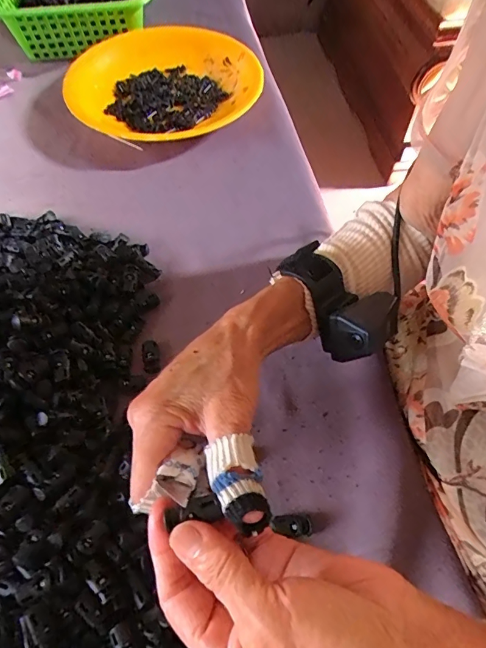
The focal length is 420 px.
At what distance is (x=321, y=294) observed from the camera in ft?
0.984

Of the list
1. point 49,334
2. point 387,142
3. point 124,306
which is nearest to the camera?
point 49,334

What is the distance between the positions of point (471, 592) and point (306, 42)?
6.194 ft

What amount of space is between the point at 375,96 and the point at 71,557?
1.368 m

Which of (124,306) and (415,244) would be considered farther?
(124,306)

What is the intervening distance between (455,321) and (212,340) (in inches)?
6.12

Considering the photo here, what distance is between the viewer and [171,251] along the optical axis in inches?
17.15

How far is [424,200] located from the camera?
316mm

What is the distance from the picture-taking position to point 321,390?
0.354 meters

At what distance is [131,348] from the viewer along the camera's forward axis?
369 mm

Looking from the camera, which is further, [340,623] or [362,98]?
[362,98]

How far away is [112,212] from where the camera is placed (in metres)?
0.452

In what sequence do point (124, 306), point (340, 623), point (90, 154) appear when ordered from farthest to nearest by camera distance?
point (90, 154)
point (124, 306)
point (340, 623)

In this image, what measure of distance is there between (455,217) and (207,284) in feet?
0.745

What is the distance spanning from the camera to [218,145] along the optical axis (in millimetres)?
535

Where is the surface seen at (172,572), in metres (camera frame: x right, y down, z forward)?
(-0.032, 0.113, 0.190)

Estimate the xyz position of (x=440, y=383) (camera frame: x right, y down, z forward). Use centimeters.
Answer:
(14.0, 4.2, 29.8)

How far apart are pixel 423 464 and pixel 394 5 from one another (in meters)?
1.351

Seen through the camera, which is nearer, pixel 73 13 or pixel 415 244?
pixel 415 244

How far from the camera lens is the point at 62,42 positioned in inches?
23.69

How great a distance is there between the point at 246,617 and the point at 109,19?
706 mm

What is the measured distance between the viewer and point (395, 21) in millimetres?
1184

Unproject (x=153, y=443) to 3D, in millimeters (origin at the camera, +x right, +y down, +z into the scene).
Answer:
(-45, 60, 212)
